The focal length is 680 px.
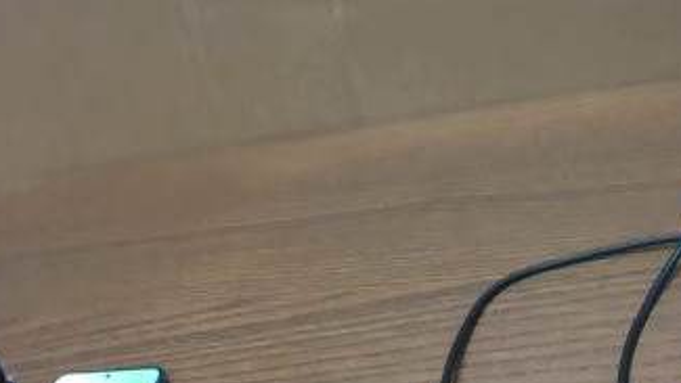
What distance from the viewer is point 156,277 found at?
1.678 feet

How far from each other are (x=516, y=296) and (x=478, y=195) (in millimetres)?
117

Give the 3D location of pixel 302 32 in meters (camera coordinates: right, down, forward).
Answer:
(-0.034, -0.149, 0.628)

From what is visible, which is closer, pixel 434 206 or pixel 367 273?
pixel 367 273

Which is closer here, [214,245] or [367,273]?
[367,273]

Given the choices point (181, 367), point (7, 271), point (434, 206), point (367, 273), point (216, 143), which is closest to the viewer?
point (181, 367)

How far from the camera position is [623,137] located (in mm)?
511

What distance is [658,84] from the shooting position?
56.9 centimetres

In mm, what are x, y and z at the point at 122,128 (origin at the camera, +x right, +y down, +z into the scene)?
(-229, -67, 724)

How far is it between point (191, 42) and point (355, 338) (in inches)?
15.02

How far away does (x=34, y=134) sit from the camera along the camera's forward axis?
2.478ft

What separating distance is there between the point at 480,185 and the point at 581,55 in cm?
17.1

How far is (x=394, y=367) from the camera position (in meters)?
0.365

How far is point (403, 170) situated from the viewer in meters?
0.556

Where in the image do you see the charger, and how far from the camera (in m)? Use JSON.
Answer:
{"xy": [524, 273], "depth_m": 0.399}

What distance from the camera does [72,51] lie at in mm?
694

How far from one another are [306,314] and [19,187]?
0.478m

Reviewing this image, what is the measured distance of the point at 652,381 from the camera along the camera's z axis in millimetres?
311
